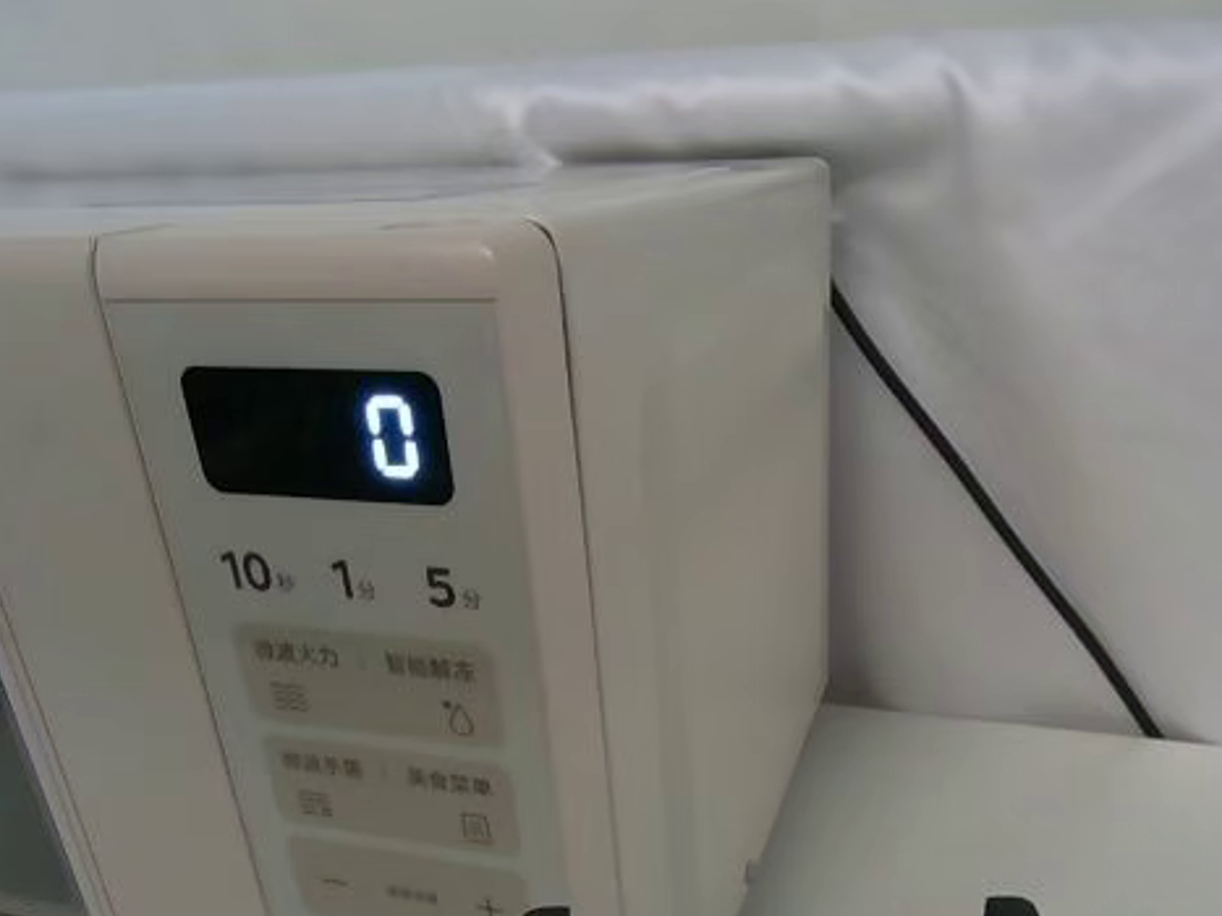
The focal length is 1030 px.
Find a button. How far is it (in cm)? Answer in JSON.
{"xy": [383, 888], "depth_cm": 22.9}
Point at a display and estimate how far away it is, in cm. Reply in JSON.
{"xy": [278, 430], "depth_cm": 18.6}
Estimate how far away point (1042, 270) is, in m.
0.41
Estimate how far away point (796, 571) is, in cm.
41.8
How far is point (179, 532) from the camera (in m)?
0.20
